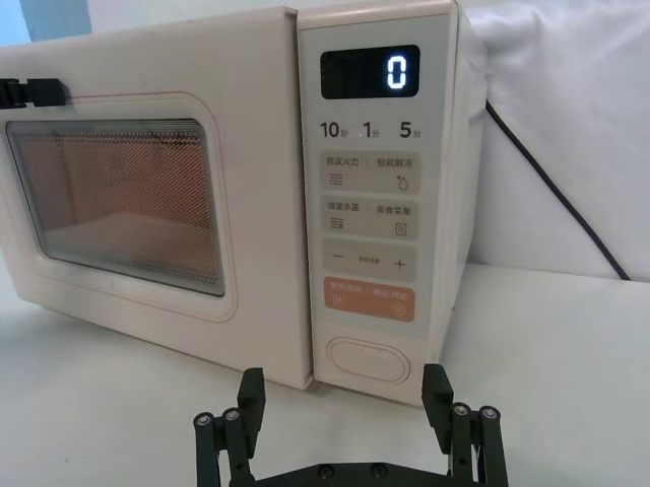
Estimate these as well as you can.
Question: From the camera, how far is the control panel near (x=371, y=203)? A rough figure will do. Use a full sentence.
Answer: Measured from the camera, the control panel near (x=371, y=203) is 23 cm away.

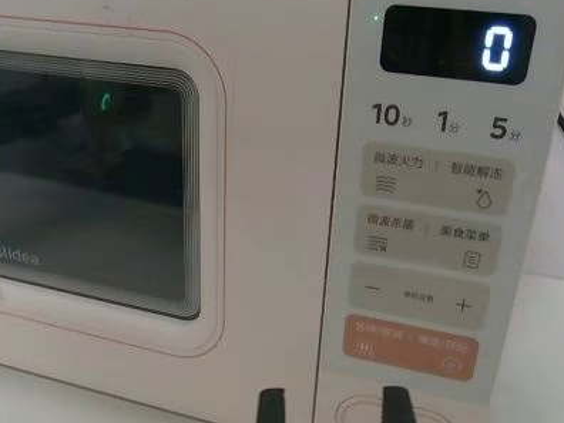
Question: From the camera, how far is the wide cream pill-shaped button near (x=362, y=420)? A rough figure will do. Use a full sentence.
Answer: Measured from the camera, the wide cream pill-shaped button near (x=362, y=420) is 27 cm away.

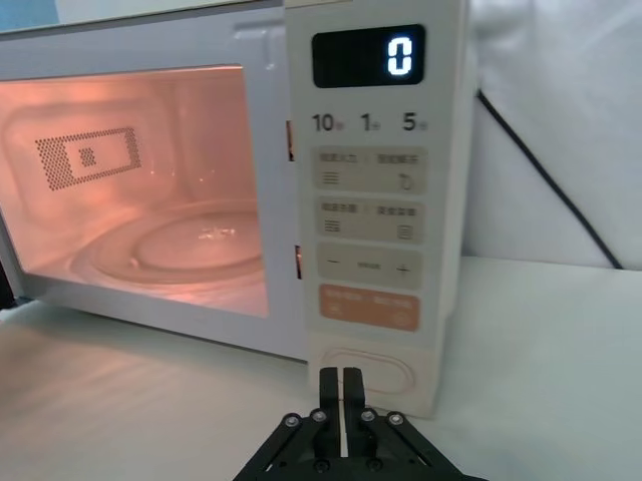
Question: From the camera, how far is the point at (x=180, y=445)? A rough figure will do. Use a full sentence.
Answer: Measured from the camera, the point at (x=180, y=445) is 25 cm away.

